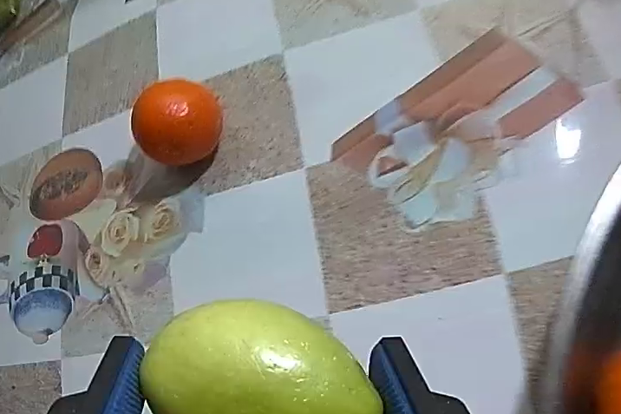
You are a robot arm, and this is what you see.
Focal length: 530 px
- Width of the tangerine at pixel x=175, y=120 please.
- 1.5 inches
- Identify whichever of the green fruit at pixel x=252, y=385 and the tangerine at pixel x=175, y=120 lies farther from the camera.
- the tangerine
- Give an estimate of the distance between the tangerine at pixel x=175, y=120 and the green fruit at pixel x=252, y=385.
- 5.5 inches
